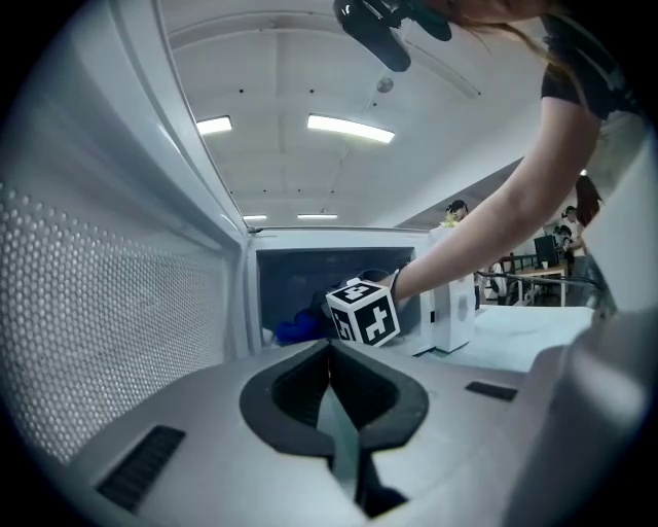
Question: which is nearer, pixel (x=440, y=310) or pixel (x=322, y=182)
(A) pixel (x=440, y=310)
(B) pixel (x=322, y=182)
Answer: A

Question: Let me know the depth of pixel (x=427, y=307).
(A) 0.5 ft
(B) 3.2 ft
(C) 0.9 ft
(D) 1.7 ft
Answer: C

Question: Report the depth value at pixel (x=249, y=179).
(A) 11.9 ft
(B) 24.6 ft
(C) 5.7 ft
Answer: A

Question: pixel (x=432, y=163) vs pixel (x=333, y=238), which is further away
(A) pixel (x=333, y=238)
(B) pixel (x=432, y=163)
Answer: B

Question: the camera and pixel (x=252, y=135) more than 3 ft apart?
(A) No
(B) Yes
Answer: B

Question: Any idea how far pixel (x=252, y=135) is from pixel (x=322, y=182)?
(A) 0.8 ft
(B) 3.5 ft
(C) 7.4 ft
(D) 1.6 ft
Answer: C

